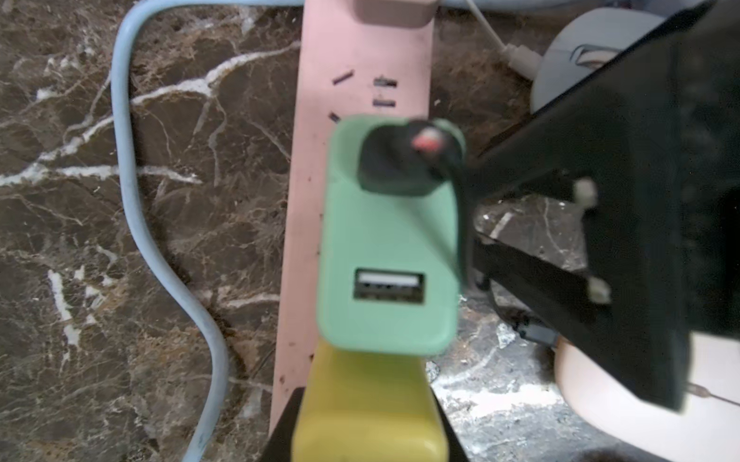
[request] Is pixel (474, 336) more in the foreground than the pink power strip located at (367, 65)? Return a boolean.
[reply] false
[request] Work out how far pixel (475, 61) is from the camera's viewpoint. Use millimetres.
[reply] 157 mm
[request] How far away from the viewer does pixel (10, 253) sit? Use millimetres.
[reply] 161 mm
